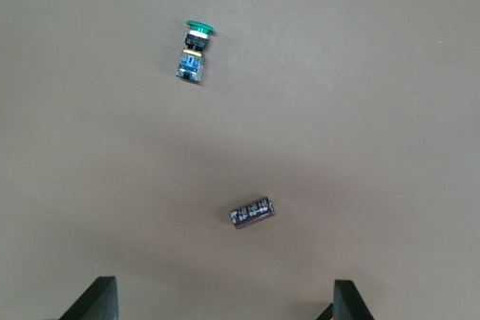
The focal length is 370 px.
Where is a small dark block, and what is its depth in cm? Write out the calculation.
Position in the image: (258, 210)
Edges: (231, 221), (272, 205)
Size in the image = sqrt((272 - 231)**2 + (221 - 205)**2) = 44 px
Actual size ~ 6.5 cm
Depth = focal length * actual size / size in the image = 370 * 6.5 / 44 = 54.7 cm
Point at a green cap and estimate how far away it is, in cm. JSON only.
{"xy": [203, 28], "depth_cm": 49.9}
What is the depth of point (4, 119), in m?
0.551
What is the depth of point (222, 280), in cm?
59.5
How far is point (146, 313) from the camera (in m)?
0.607
